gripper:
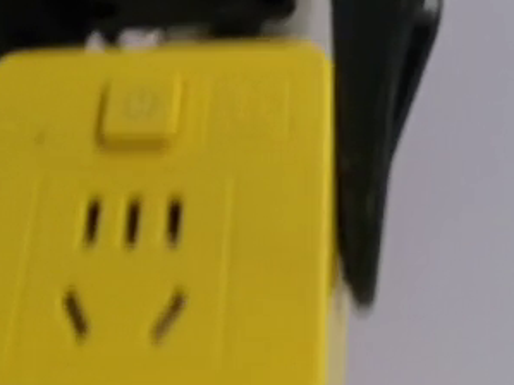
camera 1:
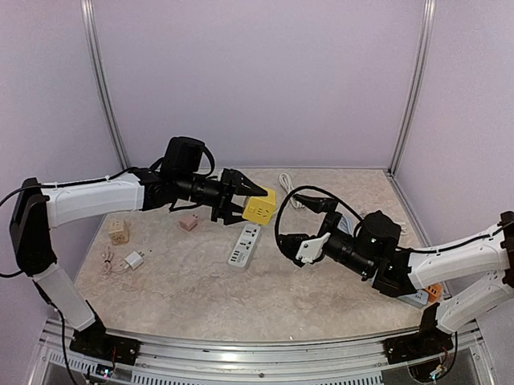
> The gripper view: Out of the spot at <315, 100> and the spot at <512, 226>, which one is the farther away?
spot at <512, 226>
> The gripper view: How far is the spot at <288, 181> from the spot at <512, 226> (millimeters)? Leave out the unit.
567
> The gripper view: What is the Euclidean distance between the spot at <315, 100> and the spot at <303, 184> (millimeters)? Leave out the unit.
13
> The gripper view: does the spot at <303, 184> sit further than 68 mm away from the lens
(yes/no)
Yes.
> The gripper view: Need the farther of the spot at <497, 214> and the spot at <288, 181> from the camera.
spot at <497, 214>
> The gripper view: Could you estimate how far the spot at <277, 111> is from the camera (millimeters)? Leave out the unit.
128
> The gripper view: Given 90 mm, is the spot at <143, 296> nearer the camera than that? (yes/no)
No.
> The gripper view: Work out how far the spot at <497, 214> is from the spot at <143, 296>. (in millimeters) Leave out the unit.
580
